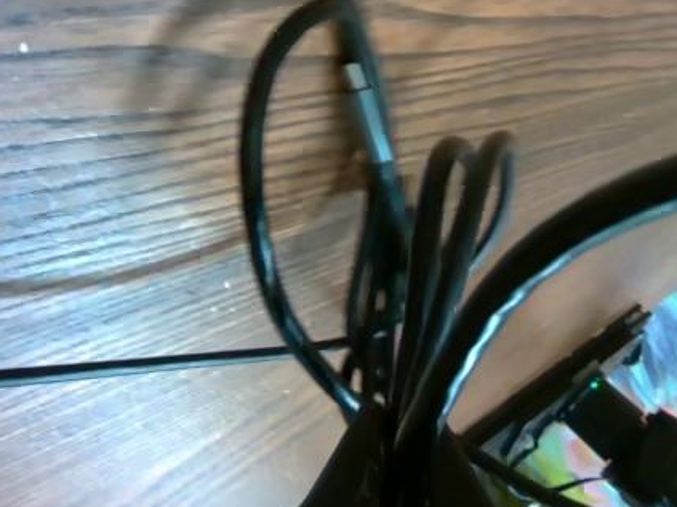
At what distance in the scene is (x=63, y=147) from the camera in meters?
0.119

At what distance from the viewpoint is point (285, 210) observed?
16.7 centimetres

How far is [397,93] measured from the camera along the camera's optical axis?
162 mm

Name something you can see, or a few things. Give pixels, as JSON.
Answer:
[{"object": "cables", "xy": [408, 259]}, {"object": "thick arm cable", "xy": [661, 179]}]

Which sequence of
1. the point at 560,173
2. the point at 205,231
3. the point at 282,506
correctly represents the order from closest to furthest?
the point at 205,231 < the point at 560,173 < the point at 282,506

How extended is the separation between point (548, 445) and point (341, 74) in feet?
1.506

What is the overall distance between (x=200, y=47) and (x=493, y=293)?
3.60 inches

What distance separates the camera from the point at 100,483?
0.649 ft

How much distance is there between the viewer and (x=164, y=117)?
0.126 metres

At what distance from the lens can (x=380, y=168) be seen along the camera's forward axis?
0.168m

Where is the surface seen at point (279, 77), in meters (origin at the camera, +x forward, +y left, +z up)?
(0.136, 0.015, 0.045)

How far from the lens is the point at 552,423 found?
0.481 metres

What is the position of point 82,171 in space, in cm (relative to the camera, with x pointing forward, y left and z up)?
(12.4, 5.7, 1.8)

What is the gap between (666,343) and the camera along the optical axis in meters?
1.001

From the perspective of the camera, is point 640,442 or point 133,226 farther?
point 640,442

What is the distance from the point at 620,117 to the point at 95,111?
0.252 metres

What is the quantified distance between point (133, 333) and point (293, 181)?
0.065 m

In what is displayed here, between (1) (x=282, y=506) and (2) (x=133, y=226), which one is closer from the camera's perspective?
(2) (x=133, y=226)
